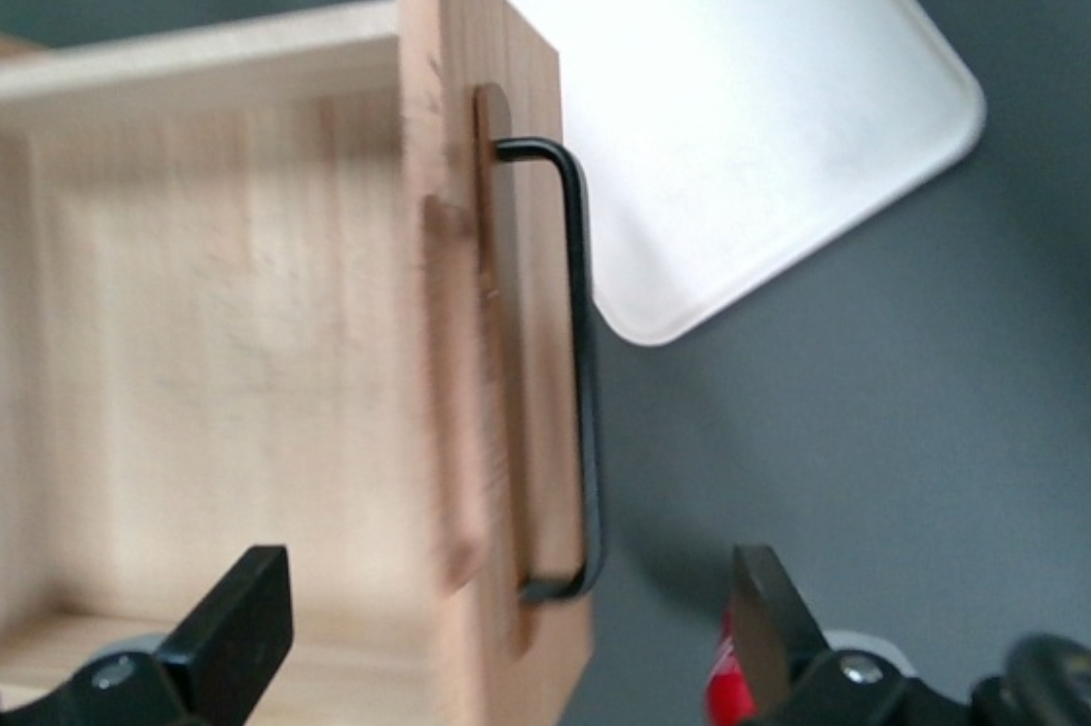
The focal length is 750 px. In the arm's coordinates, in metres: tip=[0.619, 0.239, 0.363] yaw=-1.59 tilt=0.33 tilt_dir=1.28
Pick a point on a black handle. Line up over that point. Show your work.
Black handle: pixel (517, 148)
Going straight down, the gripper lands at: (712, 353)
Gap right in the picture ~ -0.030 m
Gap up in the picture ~ 0.099 m
Picture right, in the arm's axes = (cos(yaw), sin(yaw)) = (cos(-1.59), sin(-1.59)) = (-0.019, -1.000)
Picture up, in the arm's axes = (-sin(yaw), cos(yaw)) = (1.000, -0.019)
Move = gap right * picture right + gap up * picture up = -0.030 * (-0.019, -1.000) + 0.099 * (1.000, -0.019) = (0.100, 0.028) m
Target = tip + move = (0.619, 0.239) + (0.100, 0.028) = (0.719, 0.267) m
Distance to move = sqrt(0.100**2 + 0.028**2) = 0.104 m
Lined up to begin with (within 0.02 m)? 0.104 >= 0.02, so no
